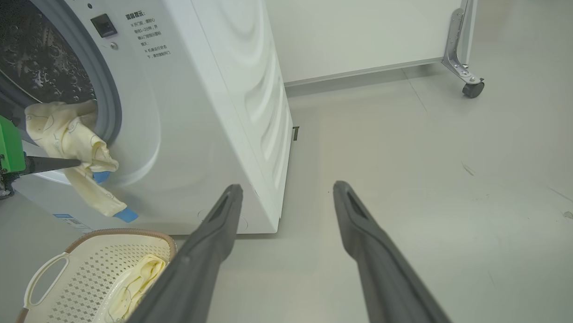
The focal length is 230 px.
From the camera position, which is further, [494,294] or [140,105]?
[494,294]

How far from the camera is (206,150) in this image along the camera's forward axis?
1.138ft

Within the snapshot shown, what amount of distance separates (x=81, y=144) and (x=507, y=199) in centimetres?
81.5

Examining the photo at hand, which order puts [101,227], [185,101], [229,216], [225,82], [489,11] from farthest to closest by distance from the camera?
[489,11] > [101,227] > [225,82] > [185,101] > [229,216]

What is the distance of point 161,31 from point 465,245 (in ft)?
1.939

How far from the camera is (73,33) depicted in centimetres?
25.6

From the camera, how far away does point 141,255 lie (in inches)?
20.19

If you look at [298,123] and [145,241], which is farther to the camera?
[298,123]

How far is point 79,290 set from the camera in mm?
475

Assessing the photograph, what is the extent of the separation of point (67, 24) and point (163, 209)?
349mm

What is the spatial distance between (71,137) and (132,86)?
0.599 ft

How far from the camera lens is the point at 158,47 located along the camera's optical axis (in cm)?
24.3

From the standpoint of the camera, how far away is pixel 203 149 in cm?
34.6

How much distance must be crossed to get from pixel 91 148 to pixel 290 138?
48.6cm

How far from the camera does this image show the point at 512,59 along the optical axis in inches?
31.56

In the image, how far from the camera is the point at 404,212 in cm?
50.8

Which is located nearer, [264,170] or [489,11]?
[264,170]

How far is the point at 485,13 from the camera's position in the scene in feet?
3.599

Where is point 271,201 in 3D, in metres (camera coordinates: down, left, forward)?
(0.083, 0.031, 0.481)

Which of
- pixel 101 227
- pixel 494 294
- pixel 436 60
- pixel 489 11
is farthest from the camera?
pixel 489 11

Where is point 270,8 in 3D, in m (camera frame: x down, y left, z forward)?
(-0.477, 0.050, 0.710)

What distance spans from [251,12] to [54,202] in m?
0.608

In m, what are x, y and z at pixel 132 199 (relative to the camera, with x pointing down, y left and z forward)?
(0.076, 0.311, 0.467)
